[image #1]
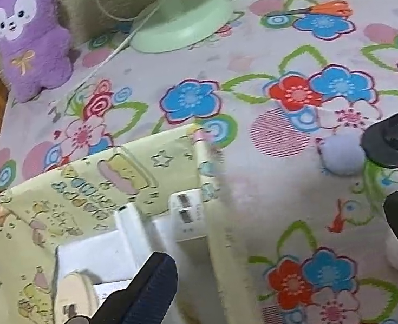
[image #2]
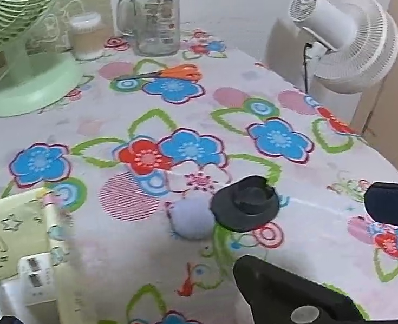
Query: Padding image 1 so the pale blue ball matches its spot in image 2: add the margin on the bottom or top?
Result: top
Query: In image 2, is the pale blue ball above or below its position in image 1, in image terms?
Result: below
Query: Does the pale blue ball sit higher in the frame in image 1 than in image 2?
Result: yes
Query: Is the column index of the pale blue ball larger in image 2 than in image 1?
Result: no
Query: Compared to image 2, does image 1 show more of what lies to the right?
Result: no
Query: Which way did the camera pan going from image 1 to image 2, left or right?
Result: right
